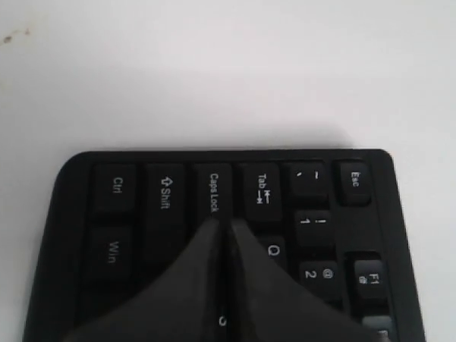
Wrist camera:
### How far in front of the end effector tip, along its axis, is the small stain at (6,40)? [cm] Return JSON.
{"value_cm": 9.2}

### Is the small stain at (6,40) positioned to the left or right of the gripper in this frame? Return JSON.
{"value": "left"}

